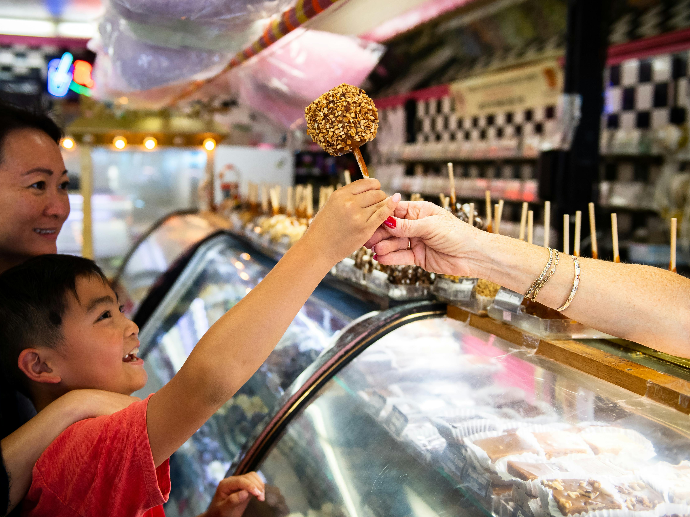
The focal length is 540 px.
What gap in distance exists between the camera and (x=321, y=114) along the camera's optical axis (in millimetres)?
1074

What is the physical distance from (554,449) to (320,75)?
245 cm

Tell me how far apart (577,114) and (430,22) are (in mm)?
2736

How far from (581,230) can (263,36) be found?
3.14 m

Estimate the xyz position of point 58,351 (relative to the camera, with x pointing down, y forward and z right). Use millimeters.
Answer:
(203, 1197, -625)

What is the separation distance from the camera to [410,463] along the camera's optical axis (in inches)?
50.2

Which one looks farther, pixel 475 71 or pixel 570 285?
pixel 475 71

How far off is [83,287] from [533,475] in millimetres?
1048

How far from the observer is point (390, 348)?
161 centimetres

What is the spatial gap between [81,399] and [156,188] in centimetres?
530

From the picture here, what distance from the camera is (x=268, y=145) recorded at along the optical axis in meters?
7.31

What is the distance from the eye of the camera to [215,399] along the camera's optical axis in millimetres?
916

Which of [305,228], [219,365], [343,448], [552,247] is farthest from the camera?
[552,247]

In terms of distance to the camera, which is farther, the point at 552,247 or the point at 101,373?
the point at 552,247

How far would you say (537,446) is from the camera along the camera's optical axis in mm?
1134

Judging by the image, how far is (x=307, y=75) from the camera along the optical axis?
3.03 m

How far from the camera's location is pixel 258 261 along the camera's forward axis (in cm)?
279

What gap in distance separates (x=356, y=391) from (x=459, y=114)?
18.8ft

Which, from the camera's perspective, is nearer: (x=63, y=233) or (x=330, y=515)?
(x=330, y=515)

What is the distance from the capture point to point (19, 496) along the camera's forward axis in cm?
106

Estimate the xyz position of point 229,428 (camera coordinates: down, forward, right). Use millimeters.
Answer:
(653, 2089, -443)

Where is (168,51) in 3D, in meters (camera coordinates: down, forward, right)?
(-1.03, 2.71, -0.87)

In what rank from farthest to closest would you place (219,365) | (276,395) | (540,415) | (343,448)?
(276,395), (343,448), (540,415), (219,365)
